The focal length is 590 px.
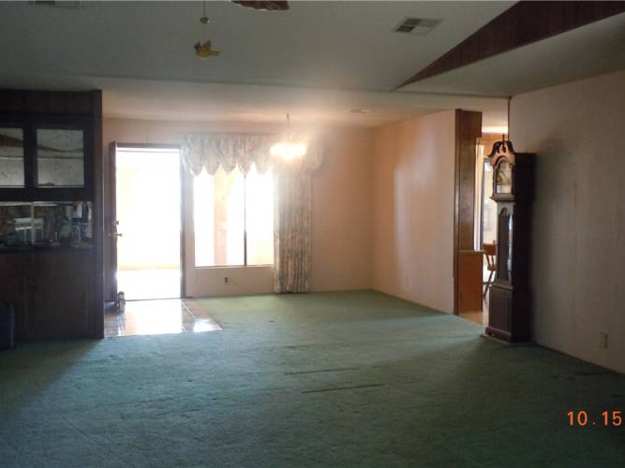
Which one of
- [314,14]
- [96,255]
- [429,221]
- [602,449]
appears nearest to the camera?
[602,449]

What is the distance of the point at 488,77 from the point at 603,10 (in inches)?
68.5

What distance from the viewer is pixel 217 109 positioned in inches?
294

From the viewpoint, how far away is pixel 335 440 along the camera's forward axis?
3.54 meters

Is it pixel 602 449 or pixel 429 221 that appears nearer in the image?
pixel 602 449

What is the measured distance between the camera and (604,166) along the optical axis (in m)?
5.13

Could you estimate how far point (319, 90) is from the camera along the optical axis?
6146mm

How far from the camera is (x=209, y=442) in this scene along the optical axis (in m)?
3.50

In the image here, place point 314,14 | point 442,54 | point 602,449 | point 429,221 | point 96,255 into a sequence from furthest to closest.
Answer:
point 429,221 > point 96,255 > point 442,54 > point 314,14 > point 602,449

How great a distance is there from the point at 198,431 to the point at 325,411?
2.85 feet

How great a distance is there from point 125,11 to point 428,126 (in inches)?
180

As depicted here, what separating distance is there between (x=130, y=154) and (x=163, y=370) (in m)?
7.84

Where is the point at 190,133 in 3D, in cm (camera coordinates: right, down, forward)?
(-175, -145, 851)

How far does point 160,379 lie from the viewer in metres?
4.69

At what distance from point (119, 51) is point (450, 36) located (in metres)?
2.67

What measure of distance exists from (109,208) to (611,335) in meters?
6.19

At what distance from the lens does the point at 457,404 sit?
4.15 metres

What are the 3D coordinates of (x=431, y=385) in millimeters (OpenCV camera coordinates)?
(916, 1166, 4584)

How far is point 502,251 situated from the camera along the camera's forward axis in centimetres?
603

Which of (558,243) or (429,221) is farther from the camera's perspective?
(429,221)

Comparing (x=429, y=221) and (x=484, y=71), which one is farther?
(x=429, y=221)

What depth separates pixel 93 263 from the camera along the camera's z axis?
245 inches

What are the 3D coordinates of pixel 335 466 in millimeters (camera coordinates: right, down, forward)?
(126, 1255, 3203)
